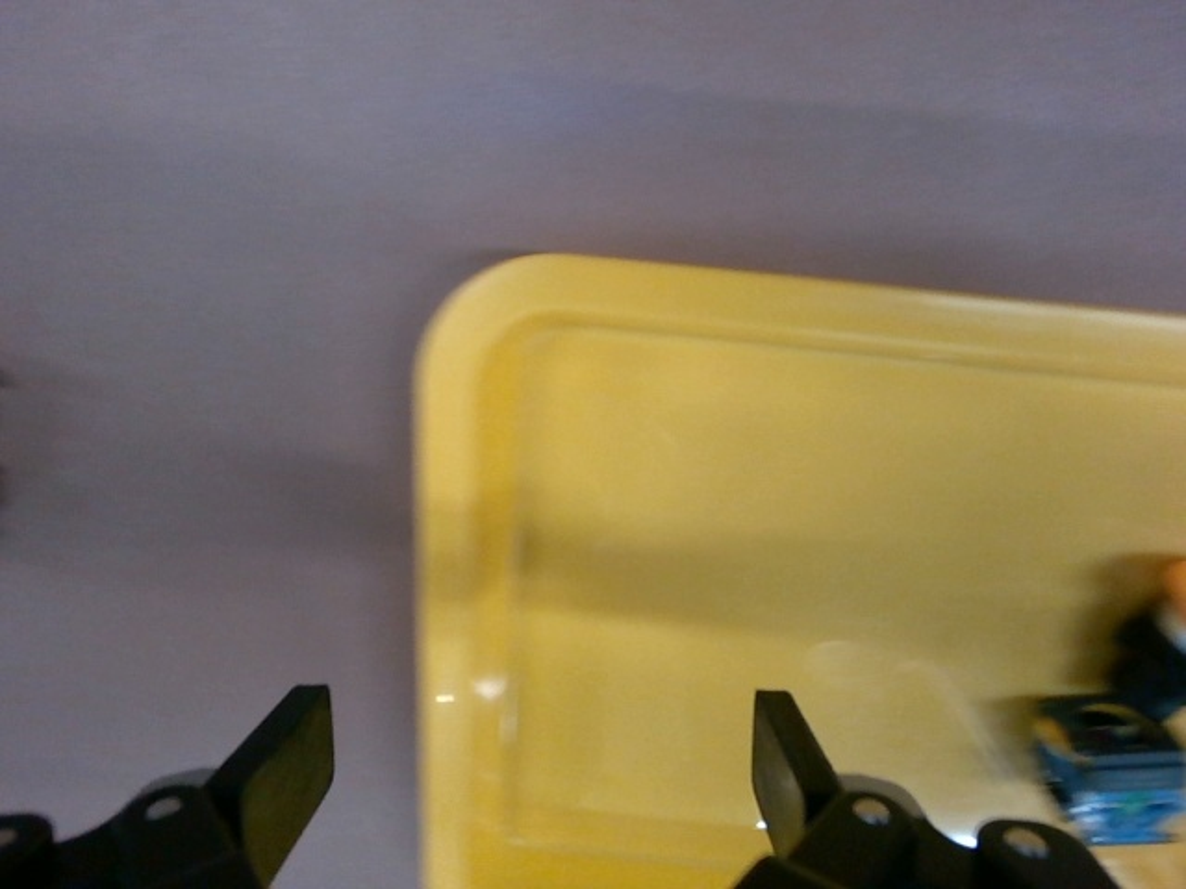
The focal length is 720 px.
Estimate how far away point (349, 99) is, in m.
0.188
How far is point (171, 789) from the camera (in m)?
0.109
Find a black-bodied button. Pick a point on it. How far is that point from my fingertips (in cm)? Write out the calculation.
Where the fingertips would meet: at (550, 708), depth ≈ 16.4 cm
Black-bodied button: at (1120, 739), depth ≈ 23.1 cm
Forward = object depth − fingertip depth = 23.1 − 16.4 = 6.7 cm
Right of the fingertips ≈ 18.0 cm
Down from the fingertips ≈ 3.5 cm
Straight-line distance = √(forward² + right² + down²) = √(6.7² + 18.0² + 3.5²) = 19.5 cm
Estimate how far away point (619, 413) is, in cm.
21.8
